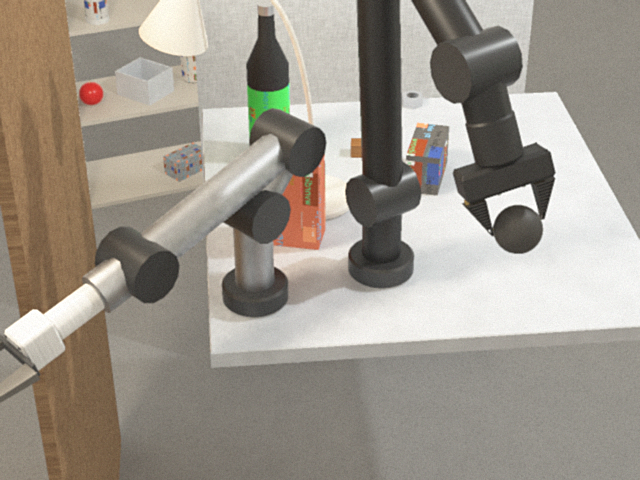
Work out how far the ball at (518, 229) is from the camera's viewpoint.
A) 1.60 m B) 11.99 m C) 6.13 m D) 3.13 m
A
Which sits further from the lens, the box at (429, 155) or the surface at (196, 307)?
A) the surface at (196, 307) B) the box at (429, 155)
A
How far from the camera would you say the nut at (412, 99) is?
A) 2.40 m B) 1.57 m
A
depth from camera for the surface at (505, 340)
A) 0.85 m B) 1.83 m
B
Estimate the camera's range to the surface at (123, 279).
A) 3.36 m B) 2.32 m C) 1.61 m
C
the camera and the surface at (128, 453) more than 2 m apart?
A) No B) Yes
B
